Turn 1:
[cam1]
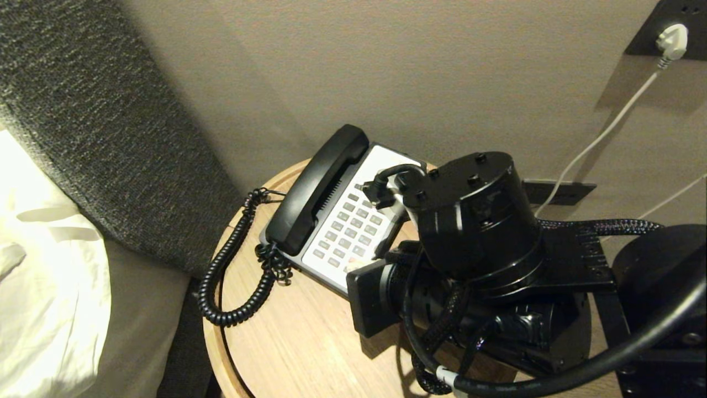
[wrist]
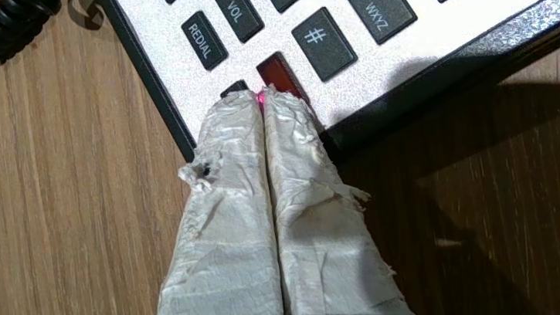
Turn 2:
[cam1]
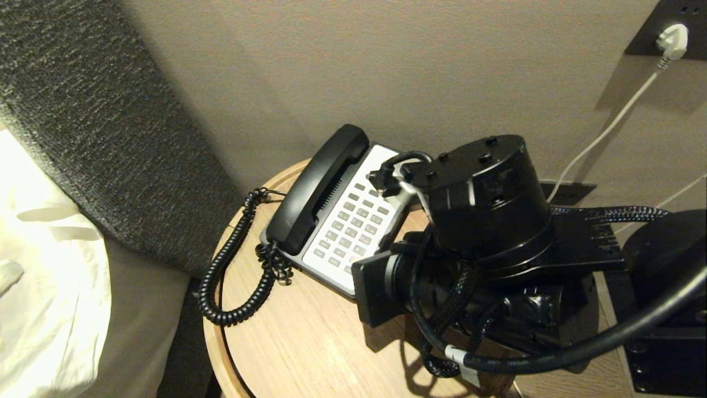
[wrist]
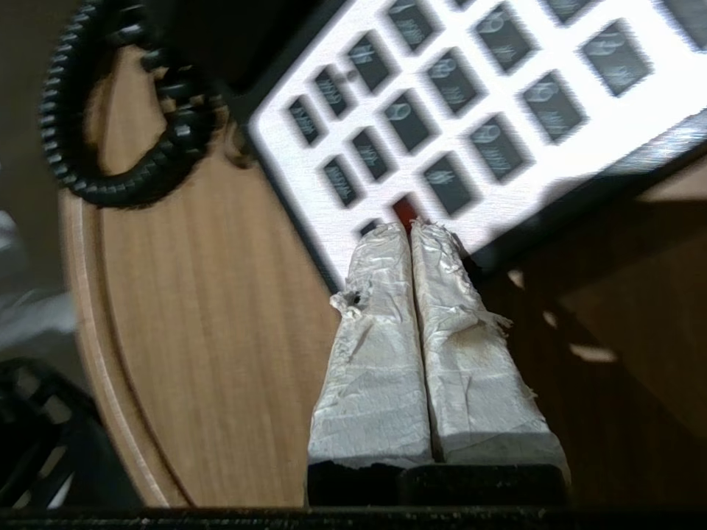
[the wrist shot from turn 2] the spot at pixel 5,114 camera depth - 354 millimetres.
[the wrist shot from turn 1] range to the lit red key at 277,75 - 123 millimetres.
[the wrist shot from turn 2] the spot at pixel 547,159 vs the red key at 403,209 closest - The spot at pixel 547,159.
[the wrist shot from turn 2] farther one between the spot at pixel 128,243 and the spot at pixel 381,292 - The spot at pixel 128,243.
